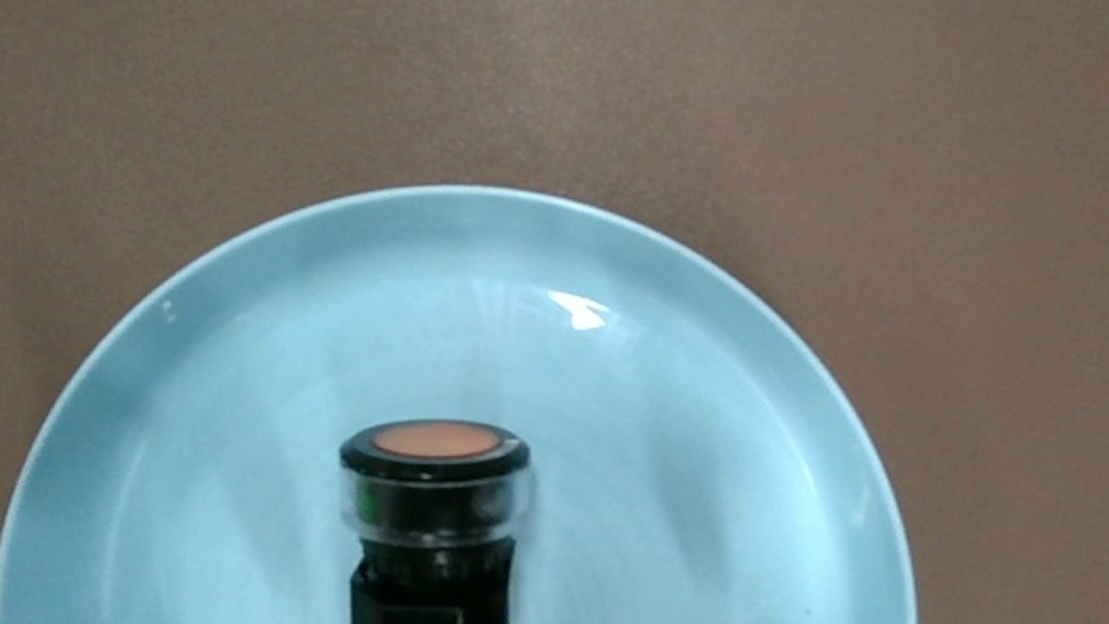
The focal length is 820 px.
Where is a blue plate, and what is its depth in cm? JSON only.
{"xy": [715, 545], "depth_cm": 17.7}
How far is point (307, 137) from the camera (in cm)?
17.3
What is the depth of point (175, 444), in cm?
17.1
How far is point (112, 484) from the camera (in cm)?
16.9
